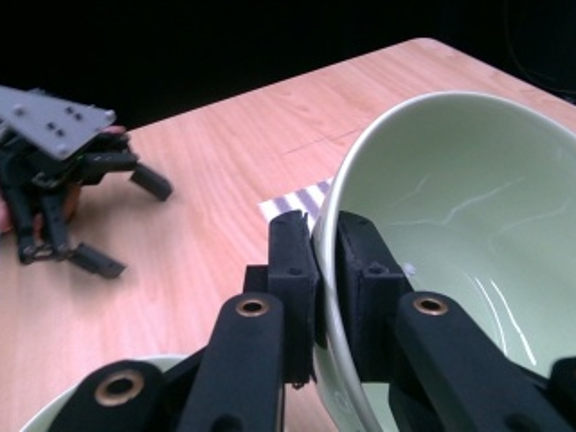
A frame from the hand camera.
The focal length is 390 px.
**Question:** how far away is the green bowl at x=519, y=261 from the camera in this shot
**Answer:** Roughly 13.9 cm

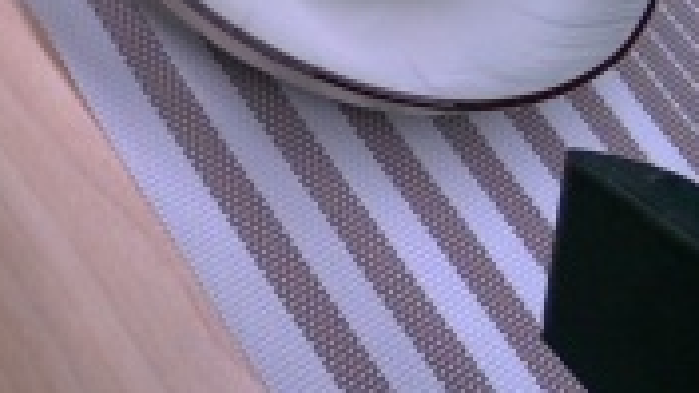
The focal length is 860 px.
**Question:** how far away is the mat at x=371, y=263 from the camera in this shot
**Answer:** Roughly 21.6 cm

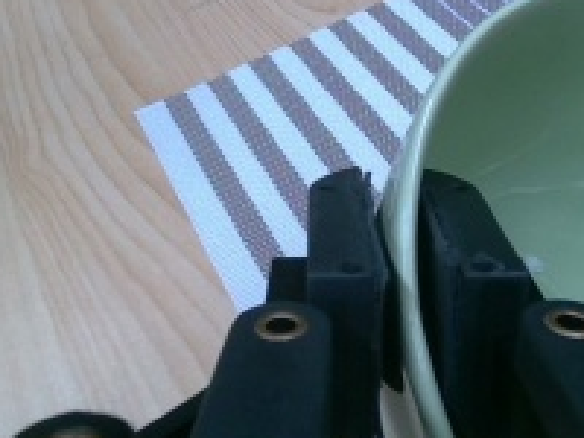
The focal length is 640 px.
**Question:** how far away is the striped placemat at x=305, y=103 from the camera in this shot
**Answer:** Roughly 29.3 cm

